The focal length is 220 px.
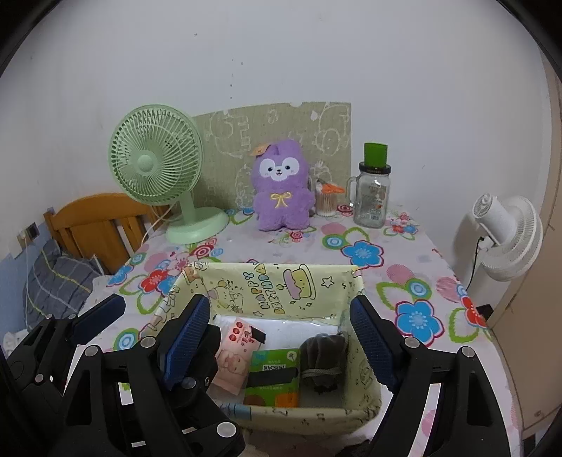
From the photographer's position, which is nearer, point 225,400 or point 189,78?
point 225,400

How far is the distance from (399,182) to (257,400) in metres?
0.606

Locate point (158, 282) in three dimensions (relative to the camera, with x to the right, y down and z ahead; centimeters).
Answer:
(-22.9, 8.0, 36.1)

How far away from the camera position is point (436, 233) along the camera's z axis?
59.9 cm

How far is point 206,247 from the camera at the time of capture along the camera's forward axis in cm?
45.2

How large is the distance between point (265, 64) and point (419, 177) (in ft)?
1.707

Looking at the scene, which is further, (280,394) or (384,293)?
(384,293)

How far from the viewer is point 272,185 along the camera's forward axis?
0.458 m

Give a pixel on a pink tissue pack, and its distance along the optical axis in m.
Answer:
(233,355), 0.207 m

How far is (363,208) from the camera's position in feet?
1.444

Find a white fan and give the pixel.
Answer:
[505, 232]

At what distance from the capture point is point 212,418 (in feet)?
0.182

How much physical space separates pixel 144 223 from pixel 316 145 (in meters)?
0.622

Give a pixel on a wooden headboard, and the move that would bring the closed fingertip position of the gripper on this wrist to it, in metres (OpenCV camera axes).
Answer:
[95,225], offset (-0.766, -0.100, 0.525)

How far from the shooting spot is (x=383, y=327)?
0.271 ft

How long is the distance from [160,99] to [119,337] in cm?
59.2

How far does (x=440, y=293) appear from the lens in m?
0.271

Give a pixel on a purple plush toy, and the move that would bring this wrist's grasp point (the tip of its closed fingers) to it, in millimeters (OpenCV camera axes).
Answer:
[281, 186], offset (3, -152, 324)

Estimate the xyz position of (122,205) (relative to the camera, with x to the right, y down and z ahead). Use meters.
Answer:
(-0.539, -0.123, 0.596)

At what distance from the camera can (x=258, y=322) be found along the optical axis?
10.33 inches

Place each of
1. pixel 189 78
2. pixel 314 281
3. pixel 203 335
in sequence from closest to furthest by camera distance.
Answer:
1. pixel 203 335
2. pixel 314 281
3. pixel 189 78

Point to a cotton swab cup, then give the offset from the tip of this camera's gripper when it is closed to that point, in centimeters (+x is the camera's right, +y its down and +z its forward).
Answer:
[326, 200], offset (11.2, -13.1, 37.0)

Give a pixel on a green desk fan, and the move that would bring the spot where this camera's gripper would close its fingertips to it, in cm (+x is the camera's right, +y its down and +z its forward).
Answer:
(158, 169), offset (-22.5, -16.9, 21.0)
